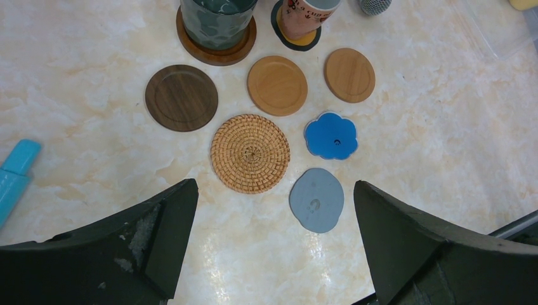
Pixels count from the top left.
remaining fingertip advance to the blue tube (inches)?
3.3 in.
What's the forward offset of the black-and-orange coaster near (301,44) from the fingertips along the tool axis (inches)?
12.5 in.
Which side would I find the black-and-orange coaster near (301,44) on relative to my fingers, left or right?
Right.
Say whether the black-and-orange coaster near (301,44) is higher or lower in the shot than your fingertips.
Higher.
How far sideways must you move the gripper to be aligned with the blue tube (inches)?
10.3 in to the left.
